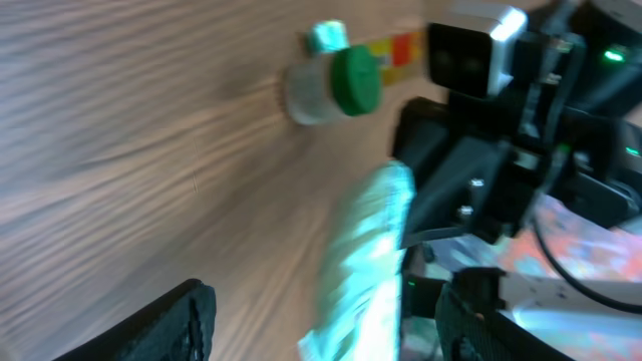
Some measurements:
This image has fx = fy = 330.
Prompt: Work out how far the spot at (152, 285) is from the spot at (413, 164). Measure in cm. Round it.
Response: 18 centimetres.

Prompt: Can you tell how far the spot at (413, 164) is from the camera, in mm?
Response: 177 millimetres.

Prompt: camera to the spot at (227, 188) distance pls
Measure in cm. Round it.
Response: 27 centimetres.

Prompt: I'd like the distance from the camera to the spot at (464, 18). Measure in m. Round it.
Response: 0.16 metres.

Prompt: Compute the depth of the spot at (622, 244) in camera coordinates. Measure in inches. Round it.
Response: 34 inches.

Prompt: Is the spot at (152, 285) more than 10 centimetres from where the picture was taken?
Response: Yes.

